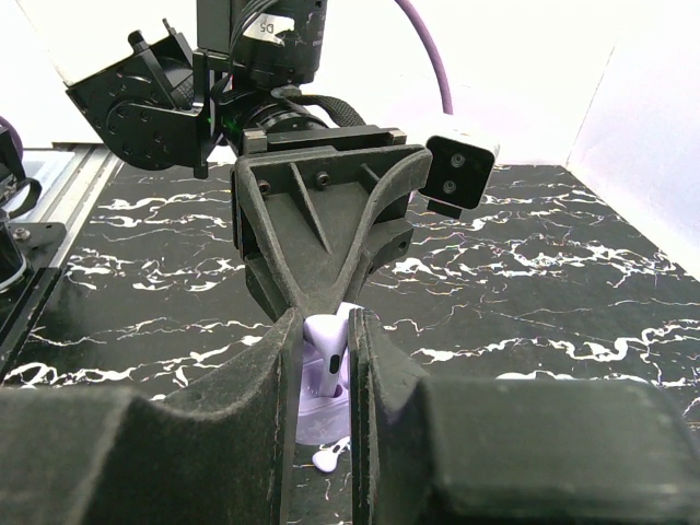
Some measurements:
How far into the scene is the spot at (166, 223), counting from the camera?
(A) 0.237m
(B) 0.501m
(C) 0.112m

B

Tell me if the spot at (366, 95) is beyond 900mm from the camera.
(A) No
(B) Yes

A

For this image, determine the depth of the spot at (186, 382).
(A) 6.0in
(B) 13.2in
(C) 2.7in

B

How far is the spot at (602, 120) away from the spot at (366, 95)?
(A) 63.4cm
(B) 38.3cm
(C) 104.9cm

B

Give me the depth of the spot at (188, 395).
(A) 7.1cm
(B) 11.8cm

A

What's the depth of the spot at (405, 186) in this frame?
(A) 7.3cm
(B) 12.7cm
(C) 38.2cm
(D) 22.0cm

D

